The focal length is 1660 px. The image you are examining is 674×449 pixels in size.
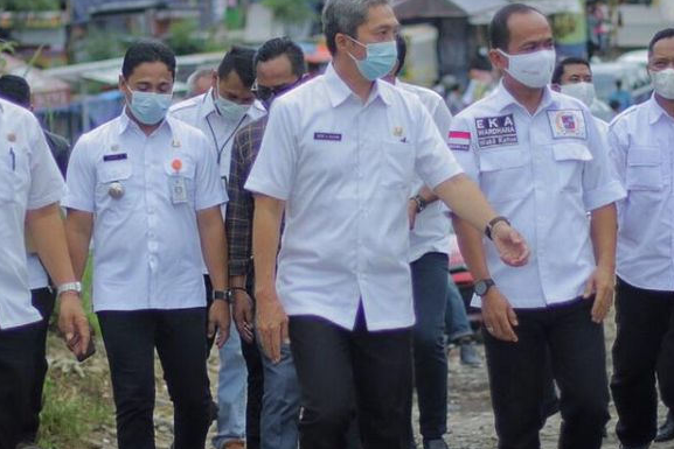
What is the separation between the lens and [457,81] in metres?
39.5

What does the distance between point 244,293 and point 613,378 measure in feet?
5.43

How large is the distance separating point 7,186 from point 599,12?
144 feet

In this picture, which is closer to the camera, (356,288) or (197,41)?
(356,288)

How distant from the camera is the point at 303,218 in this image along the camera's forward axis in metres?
5.26

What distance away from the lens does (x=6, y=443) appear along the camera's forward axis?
5469 millimetres

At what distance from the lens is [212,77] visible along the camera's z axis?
878cm

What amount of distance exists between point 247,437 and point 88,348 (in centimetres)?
247

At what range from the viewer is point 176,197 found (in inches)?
264

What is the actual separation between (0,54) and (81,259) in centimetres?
309

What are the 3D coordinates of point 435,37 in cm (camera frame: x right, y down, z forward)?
(240, -457, 4058)

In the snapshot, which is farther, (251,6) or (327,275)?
(251,6)

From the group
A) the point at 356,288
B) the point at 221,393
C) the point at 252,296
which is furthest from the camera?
the point at 221,393

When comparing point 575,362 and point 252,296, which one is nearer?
point 575,362

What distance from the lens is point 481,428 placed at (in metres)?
9.63

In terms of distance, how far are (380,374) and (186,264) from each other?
5.36 ft

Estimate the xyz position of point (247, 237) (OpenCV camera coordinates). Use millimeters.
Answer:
(-364, 52, 6743)

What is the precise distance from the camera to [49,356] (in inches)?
413

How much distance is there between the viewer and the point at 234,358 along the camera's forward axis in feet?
26.2

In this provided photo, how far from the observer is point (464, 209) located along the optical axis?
5.21m

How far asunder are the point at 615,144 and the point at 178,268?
6.18 feet

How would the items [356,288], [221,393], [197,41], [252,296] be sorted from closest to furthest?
[356,288]
[252,296]
[221,393]
[197,41]

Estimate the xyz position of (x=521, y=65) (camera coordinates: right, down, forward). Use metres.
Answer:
(0.62, -0.54, 5.61)
